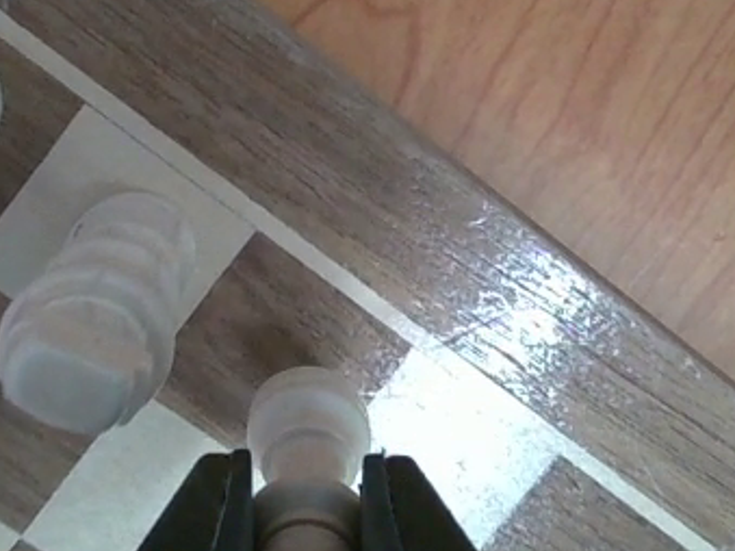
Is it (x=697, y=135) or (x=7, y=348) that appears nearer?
(x=7, y=348)

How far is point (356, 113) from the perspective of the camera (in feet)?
0.404

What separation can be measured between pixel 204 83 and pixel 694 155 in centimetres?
9.4

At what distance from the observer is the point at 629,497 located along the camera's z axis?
0.146 m

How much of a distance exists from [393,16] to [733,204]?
74 millimetres

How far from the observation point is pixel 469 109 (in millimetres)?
151

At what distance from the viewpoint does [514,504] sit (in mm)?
142

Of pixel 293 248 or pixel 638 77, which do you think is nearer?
pixel 293 248

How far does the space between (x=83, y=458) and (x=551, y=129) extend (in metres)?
0.097

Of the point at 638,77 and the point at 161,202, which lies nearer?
the point at 161,202

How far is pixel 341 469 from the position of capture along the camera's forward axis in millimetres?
97

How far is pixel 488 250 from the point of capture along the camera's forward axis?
5.18 inches

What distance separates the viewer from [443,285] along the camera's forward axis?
0.132 m

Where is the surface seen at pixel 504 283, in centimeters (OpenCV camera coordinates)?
(2.1, 0.1, 13.3)

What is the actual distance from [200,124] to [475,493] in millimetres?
73

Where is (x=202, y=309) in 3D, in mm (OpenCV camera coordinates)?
(-25, 5, 126)

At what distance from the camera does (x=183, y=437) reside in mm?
130

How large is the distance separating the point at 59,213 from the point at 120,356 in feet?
0.177

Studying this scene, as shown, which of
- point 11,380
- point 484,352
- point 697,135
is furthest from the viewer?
point 697,135

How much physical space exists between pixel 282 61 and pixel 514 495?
3.08 inches

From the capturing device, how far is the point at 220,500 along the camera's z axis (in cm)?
8.0

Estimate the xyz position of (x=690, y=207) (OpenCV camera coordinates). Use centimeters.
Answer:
(6.0, -1.3, 16.3)

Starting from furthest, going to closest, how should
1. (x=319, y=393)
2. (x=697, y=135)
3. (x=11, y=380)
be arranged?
(x=697, y=135)
(x=319, y=393)
(x=11, y=380)
